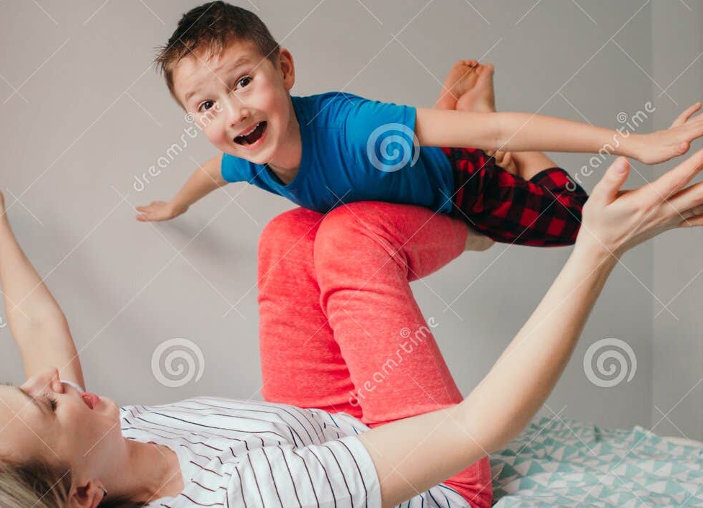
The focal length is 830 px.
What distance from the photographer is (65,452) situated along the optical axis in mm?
979

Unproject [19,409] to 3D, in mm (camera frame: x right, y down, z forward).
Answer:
(-406, 190, 978)

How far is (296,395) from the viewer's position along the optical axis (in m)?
1.49

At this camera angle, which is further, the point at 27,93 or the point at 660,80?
the point at 660,80

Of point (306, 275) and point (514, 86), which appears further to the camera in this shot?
point (514, 86)

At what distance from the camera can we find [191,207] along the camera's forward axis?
1992mm

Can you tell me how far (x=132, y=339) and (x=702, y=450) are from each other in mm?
1212

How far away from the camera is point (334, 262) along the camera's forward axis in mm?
1382

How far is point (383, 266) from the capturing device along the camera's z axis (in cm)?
137

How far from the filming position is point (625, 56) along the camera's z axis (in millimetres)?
2816

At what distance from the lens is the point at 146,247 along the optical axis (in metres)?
1.91

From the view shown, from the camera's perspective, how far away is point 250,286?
206 centimetres

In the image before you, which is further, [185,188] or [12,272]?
[185,188]

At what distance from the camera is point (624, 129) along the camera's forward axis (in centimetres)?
278

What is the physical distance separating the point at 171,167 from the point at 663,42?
5.92 ft

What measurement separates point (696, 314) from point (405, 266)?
67.5 inches

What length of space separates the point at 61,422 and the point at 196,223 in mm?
1035

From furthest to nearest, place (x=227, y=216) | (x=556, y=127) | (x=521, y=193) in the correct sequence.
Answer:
(x=227, y=216) > (x=521, y=193) > (x=556, y=127)

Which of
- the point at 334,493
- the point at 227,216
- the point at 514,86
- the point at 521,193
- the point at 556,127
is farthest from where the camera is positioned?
the point at 514,86

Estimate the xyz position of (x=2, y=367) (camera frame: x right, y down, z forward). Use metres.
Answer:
(-0.75, 0.24, 1.72)

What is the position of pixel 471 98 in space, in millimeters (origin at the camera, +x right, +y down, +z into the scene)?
(252, -330, 1787)

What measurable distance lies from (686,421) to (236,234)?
168cm

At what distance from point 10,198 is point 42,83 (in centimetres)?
26
